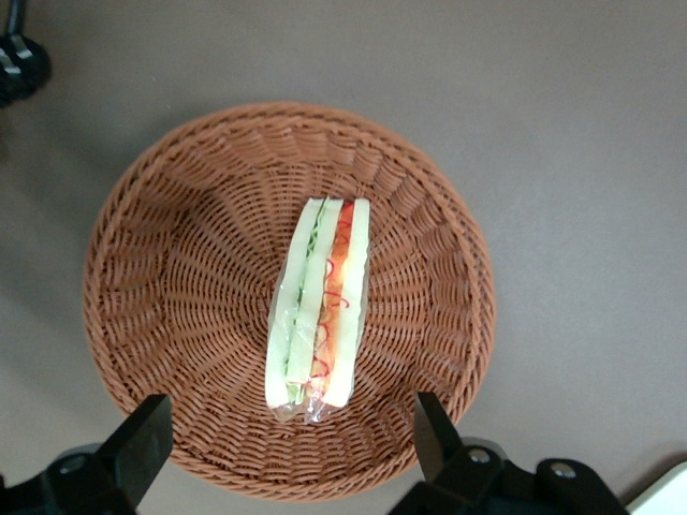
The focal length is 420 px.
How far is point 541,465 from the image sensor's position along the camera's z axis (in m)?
0.100

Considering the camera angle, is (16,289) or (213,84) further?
(16,289)

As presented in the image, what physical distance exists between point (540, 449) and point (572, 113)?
28.2 centimetres

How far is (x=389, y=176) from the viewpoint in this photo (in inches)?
11.35

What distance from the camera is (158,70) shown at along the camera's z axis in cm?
31.9

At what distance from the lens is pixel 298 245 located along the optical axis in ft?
0.900

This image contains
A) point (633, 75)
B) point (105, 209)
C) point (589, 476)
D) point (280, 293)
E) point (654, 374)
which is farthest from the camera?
point (654, 374)

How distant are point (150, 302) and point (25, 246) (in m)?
0.122

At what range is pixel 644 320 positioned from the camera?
13.39 inches

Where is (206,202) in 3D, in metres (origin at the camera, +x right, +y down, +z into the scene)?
(-0.109, -0.047, 0.323)

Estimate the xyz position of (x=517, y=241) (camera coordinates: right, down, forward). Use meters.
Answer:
(0.137, -0.017, 0.332)

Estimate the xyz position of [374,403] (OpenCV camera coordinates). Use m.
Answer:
(0.023, 0.118, 0.348)

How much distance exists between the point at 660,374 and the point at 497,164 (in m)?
0.227

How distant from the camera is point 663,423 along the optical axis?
0.355 metres

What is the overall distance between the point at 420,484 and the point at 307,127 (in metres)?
0.234

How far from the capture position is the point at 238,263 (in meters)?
0.333

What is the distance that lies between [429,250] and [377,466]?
0.546ft

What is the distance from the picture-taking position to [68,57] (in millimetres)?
319

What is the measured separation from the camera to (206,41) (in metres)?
0.314

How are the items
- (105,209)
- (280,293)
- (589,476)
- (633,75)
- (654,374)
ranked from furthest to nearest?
1. (654,374)
2. (633,75)
3. (105,209)
4. (280,293)
5. (589,476)

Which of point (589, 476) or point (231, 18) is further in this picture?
point (231, 18)

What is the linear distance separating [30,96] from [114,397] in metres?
0.243

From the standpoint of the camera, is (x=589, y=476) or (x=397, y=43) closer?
(x=589, y=476)
